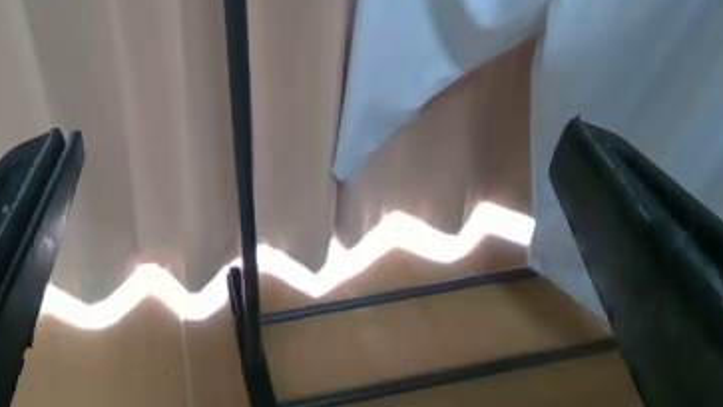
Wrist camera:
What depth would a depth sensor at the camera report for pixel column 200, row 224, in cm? 101.6 cm, roughly.
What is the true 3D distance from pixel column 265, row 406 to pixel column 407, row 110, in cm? It comes to 45.6 cm.
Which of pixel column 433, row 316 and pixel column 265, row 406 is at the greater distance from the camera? Pixel column 433, row 316.
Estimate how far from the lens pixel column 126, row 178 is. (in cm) The camera is 89.1 cm from pixel column 126, row 178.
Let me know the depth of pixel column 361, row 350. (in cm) 103.1 cm.
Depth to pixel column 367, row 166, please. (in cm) Depth: 101.7 cm.
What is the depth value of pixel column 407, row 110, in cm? Somewhere near 89.5 cm.
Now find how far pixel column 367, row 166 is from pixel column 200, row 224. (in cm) It's about 28.0 cm.
